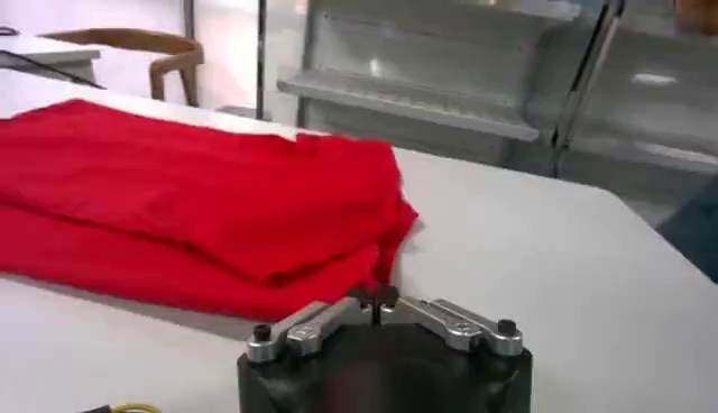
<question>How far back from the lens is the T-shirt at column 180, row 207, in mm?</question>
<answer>Estimated at 335 millimetres.</answer>
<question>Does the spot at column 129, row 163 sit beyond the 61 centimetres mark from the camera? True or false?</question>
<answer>false</answer>
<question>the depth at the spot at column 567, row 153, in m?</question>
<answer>I'd say 1.137 metres.</answer>
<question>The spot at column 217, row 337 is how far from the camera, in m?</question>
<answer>It's about 0.224 metres away.</answer>
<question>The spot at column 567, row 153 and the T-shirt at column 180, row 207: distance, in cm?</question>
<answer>Close to 114.3 centimetres.</answer>
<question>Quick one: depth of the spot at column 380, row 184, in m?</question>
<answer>Looks like 0.443 metres.</answer>
